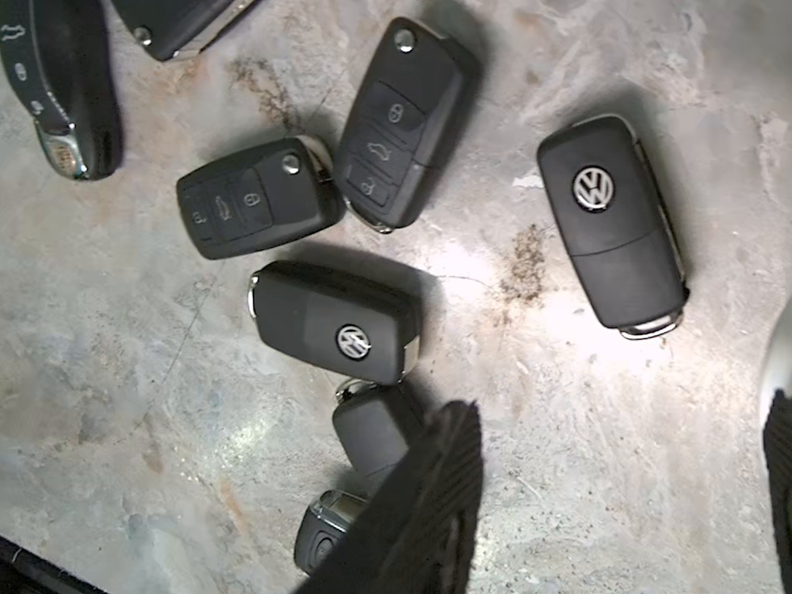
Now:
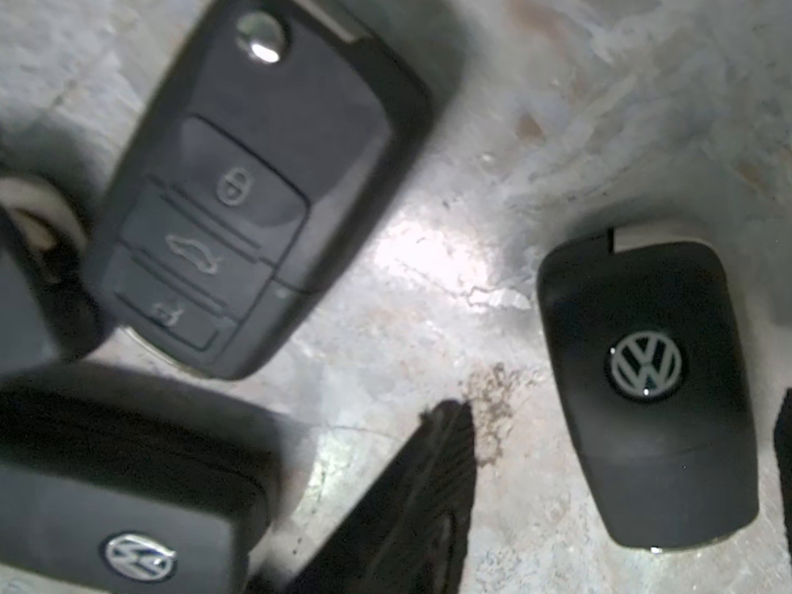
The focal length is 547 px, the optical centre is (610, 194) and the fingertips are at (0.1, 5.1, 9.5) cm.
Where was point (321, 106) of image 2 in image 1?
[429, 67]
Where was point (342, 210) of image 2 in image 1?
[442, 121]
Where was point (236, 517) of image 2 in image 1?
[399, 319]
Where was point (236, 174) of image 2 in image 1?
[395, 107]
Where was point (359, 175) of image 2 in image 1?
[449, 101]
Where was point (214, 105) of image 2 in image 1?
[385, 74]
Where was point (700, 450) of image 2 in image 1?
[631, 244]
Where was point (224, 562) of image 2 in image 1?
[394, 347]
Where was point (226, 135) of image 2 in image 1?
[390, 88]
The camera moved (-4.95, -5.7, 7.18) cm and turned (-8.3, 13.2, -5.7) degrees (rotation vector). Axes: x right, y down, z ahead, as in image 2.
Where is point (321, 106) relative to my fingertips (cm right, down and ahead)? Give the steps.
Match in image 1: (429, 67)
Lens distortion: small, but non-square pixels can throw off triangulation
Estimated depth ≈ 8.4 cm
Right of the camera = (x − centre x) × depth / focal length = (321 − 610) × 8.4 / 547 = -4.4 cm
Down from the camera = (y − centre y) × depth / focal length = (106 − 194) × 8.4 / 547 = -1.4 cm
From the fingertips = (right, down, depth) − fingertips = (-4.4, -1.4, 8.4) − (0.1, 5.1, 9.5) = (-4.5, -6.5, -1.1) cm
Between the fingers? no
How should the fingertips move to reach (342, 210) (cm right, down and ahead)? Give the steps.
Match in image 1: (442, 121)
Lens distortion: small
With the camera's turn undone = (442, 121) rotated by (8.3, -13.2, 5.7) degrees = (296, -1)
Parallax in y = -1 − 210 = -211 px
Pixels from centre = -1 − 194 = -195 px
Depth = (focal length × move down − pixels from centre × move ahead) / parallax = (547 × (-5.7) − (-195) × 7.18) / (-211) = (-3117.9 − (-1400.1)) / (-211) = -1717.8 / (-211) = 8.1 cm
Right of the camera = (x − centre x) × depth / focal length = (342 − 610) × 8.1 / 547 = -4.0 cm
Down from the camera = (y − centre y) × depth / focal length = (210 − 194) × 8.1 / 547 = 0.2 cm
From the fingertips = (right, down, depth) − fingertips = (-4.0, 0.2, 8.1) − (0.1, 5.1, 9.5) = (-4.1, -4.9, -1.4) cm
Between the fingers? no
